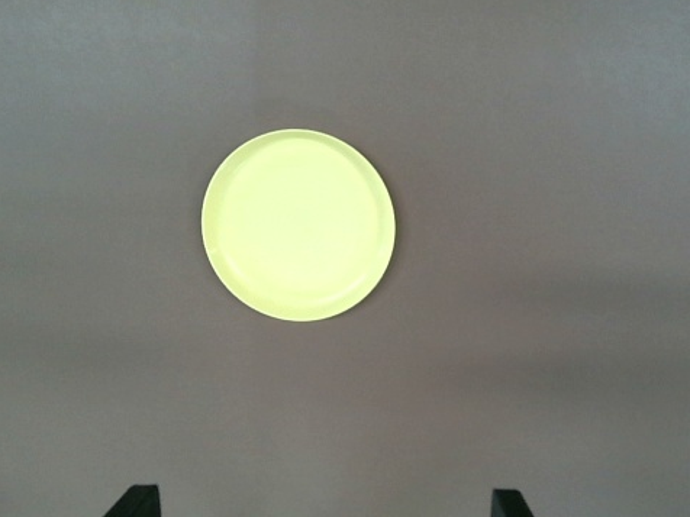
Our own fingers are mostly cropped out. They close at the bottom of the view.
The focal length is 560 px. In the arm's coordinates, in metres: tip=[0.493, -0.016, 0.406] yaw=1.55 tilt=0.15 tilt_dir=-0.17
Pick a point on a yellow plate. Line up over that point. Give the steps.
Yellow plate: at (296, 213)
Where the gripper would land: (363, 250)
Gap right in the image ≈ -0.065 m
Gap up in the image ≈ 0.037 m
Image right, in the arm's axes = (cos(yaw), sin(yaw)) = (cos(1.55), sin(1.55)) = (0.021, 1.000)
Image up, in the arm's axes = (-sin(yaw), cos(yaw)) = (-1.000, 0.021)
Move = gap right × image right + gap up × image up = -0.065 × (0.021, 1.000) + 0.037 × (-1.000, 0.021) = (-0.038, -0.064) m
New position = tip + move = (0.493, -0.016) + (-0.038, -0.064) = (0.455, -0.080) m
Length of the move = √((-0.038)² + (-0.064)²) = 0.074 m
Lined up already (within 0.02 m)? 0.074 ≥ 0.02, so no
